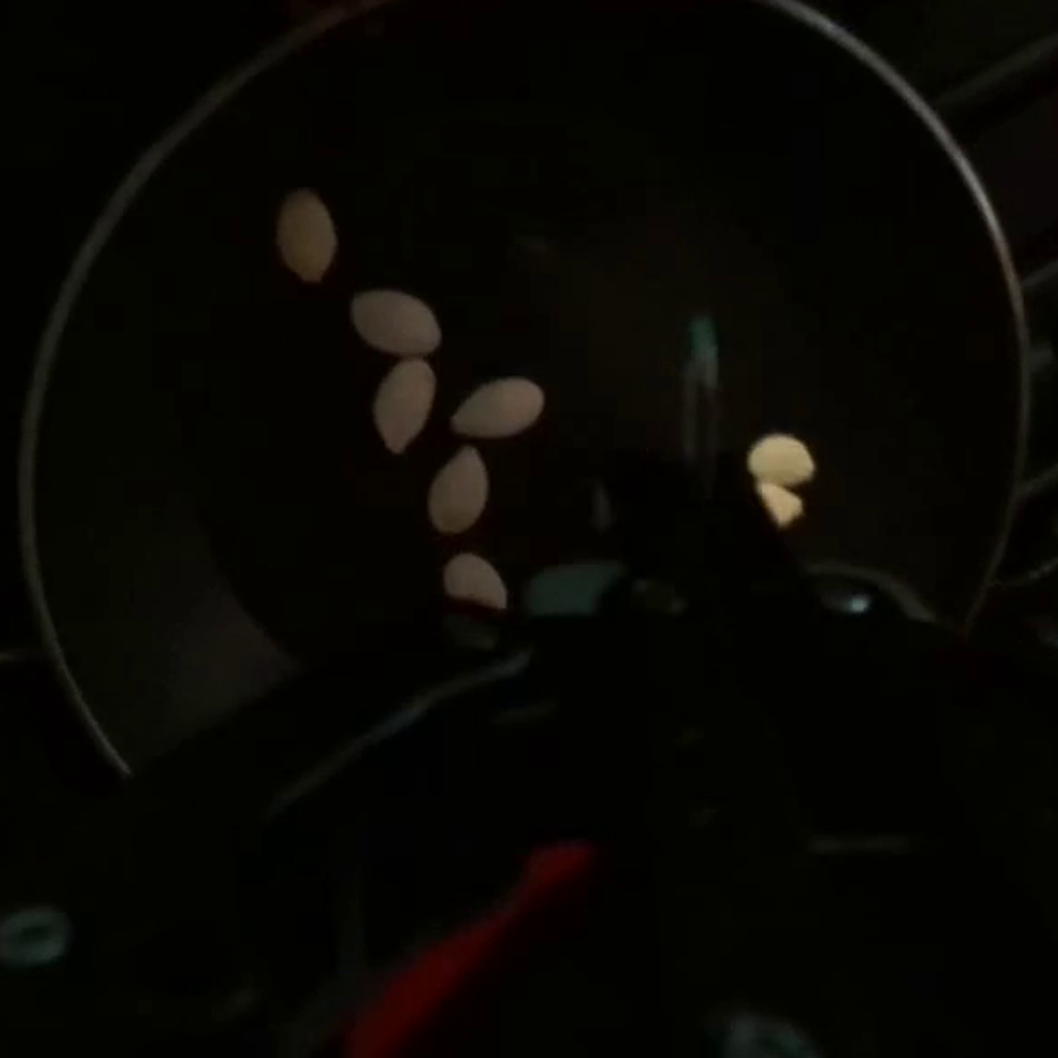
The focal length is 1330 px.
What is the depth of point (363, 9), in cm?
22.8
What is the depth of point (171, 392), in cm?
27.2
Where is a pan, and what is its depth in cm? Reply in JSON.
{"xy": [563, 202], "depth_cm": 28.1}
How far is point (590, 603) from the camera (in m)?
0.131
